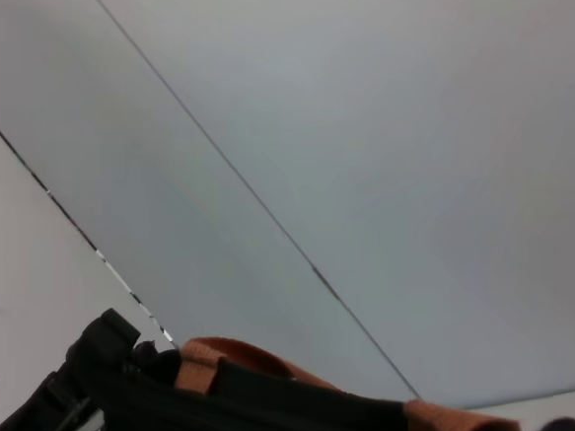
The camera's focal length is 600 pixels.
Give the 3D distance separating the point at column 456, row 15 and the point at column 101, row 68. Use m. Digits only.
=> 0.458
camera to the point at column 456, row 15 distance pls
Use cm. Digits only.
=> 43.2
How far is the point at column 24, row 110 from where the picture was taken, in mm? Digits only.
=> 897
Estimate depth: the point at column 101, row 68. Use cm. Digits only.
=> 73.0
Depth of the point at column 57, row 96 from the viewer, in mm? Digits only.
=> 822
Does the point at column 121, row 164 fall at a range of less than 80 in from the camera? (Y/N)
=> Y
